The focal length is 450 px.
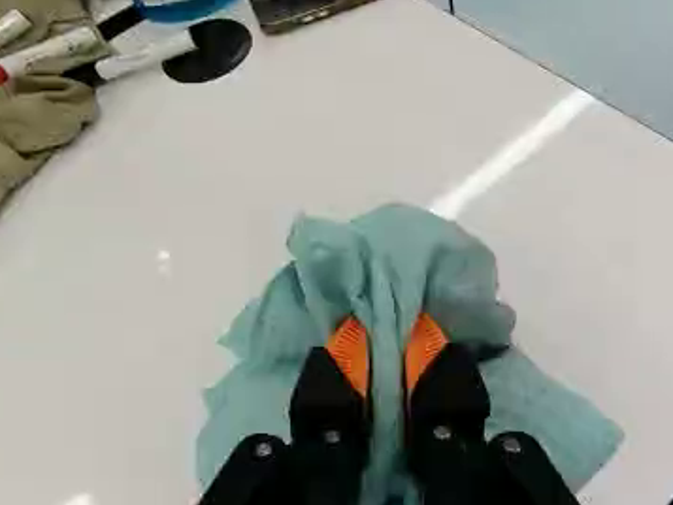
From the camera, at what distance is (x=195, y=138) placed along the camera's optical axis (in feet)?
1.32

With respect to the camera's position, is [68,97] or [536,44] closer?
[68,97]

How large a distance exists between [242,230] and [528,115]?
0.24 meters

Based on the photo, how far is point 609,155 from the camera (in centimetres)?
31.3

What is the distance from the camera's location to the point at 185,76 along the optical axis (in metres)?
0.44

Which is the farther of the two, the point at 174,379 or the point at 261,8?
the point at 261,8

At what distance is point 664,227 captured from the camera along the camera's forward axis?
11.02 inches

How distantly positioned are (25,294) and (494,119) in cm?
38.3

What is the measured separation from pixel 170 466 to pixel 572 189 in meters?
0.32

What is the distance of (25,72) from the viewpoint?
40.9 centimetres

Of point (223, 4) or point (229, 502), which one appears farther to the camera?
point (223, 4)

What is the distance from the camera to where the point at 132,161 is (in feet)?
1.32

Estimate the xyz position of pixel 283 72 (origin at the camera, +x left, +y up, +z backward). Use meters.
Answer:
(0.047, 0.165, -0.420)

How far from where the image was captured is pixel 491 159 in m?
0.33

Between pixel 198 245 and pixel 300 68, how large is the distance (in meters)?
0.19

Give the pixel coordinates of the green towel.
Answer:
[262,387]

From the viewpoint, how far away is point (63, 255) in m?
0.37

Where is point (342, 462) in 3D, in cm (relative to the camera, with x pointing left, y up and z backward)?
(-0.2, -5.6, -11.9)
